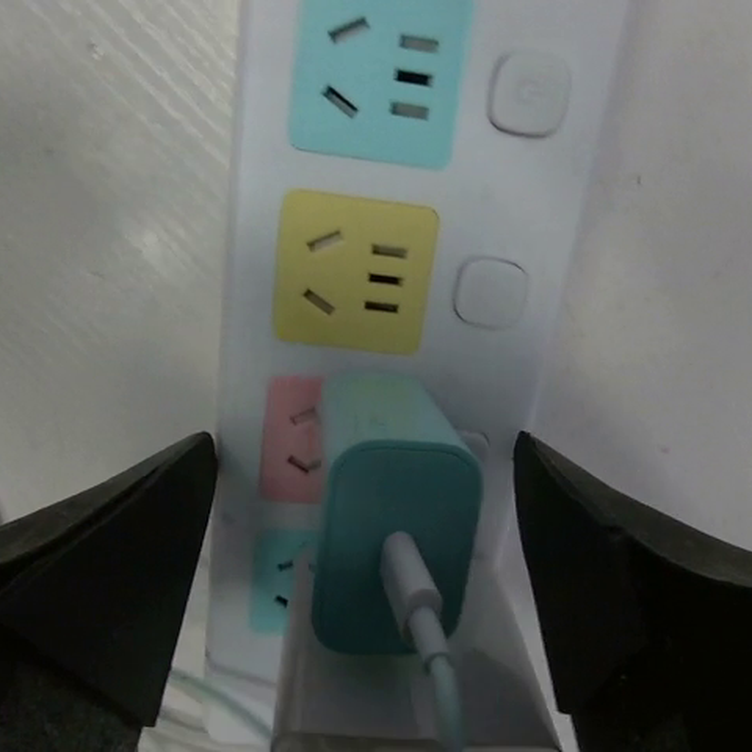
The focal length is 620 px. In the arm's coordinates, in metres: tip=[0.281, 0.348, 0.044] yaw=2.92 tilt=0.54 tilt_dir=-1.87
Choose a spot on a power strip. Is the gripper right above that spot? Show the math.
Power strip: at (419, 141)
Going straight down, the gripper lands at: (362, 449)
Offset right in the image ≈ 0.013 m
Offset up in the image ≈ 0.070 m
Image right, in the arm's axes = (cos(yaw), sin(yaw)) = (cos(2.92), sin(2.92)) = (-0.976, 0.220)
Image up, in the arm's axes = (-sin(yaw), cos(yaw)) = (-0.220, -0.976)
Move = offset right · image right + offset up · image up = 0.013 · (-0.976, 0.220) + 0.070 · (-0.220, -0.976) = (-0.028, -0.065) m
Goal = tip + move = (0.281, 0.348) + (-0.028, -0.065) = (0.253, 0.283) m
Distance to move = √((-0.028)² + (-0.065)²) = 0.071 m
Lined up (within 0.02 m)? 0.071 ≥ 0.02, so no
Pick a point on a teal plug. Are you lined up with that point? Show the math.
Teal plug: at (404, 473)
Going straight down, the gripper lands at: (362, 449)
Offset right in the image ≈ 0.008 m
Offset up in the image ≈ 0.013 m, ignoring height (the point only appears below the landing spot because of the viewpoint)
Image right, in the arm's axes = (cos(yaw), sin(yaw)) = (cos(2.92), sin(2.92)) = (-0.976, 0.220)
Image up, in the arm's axes = (-sin(yaw), cos(yaw)) = (-0.220, -0.976)
Move = offset right · image right + offset up · image up = 0.008 · (-0.976, 0.220) + 0.013 · (-0.220, -0.976) = (-0.011, -0.011) m
Goal = tip + move = (0.281, 0.348) + (-0.011, -0.011) = (0.270, 0.337) m
Distance to move = √((-0.011)² + (-0.011)²) = 0.016 m
Lined up (within 0.02 m)? 0.016 < 0.02, so yes
